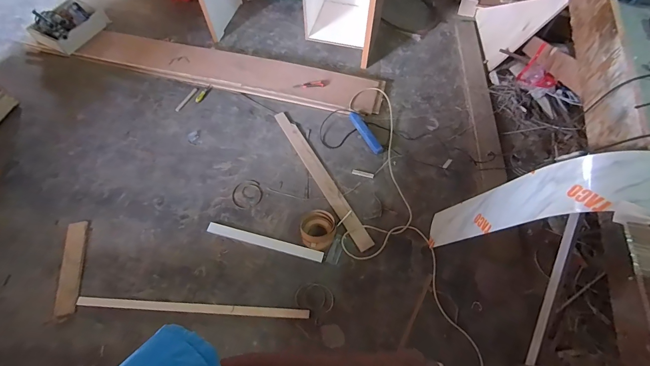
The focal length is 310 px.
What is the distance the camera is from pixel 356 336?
4.479ft

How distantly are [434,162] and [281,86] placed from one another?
1.091m

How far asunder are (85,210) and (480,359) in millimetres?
2164

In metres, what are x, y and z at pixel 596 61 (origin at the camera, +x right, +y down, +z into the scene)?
(1.054, -0.469, 1.191)

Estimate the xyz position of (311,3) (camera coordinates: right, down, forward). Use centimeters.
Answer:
(-9.0, -123.6, 211.8)

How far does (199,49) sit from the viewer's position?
221.8 cm

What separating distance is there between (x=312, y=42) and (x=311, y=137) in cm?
85.0

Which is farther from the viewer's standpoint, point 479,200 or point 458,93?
point 458,93

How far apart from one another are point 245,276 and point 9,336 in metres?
1.149

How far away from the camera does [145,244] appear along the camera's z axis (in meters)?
1.626

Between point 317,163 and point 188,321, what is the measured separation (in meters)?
1.020

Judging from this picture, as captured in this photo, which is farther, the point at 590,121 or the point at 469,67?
the point at 469,67

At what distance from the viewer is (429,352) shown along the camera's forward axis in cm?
131.4

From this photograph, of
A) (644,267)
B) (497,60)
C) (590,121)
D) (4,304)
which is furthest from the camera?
(497,60)

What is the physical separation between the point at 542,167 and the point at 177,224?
1665 millimetres

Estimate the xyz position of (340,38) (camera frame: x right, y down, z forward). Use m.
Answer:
(0.111, -1.015, 2.158)

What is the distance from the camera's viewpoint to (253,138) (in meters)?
1.917

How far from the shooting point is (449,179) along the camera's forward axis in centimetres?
173.4

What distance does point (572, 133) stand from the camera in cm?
182.5

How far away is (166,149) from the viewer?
75.31 inches

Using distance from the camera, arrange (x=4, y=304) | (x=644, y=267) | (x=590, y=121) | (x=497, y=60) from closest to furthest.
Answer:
(x=644, y=267), (x=590, y=121), (x=4, y=304), (x=497, y=60)

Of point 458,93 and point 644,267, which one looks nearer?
point 644,267

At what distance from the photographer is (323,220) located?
1.576 m
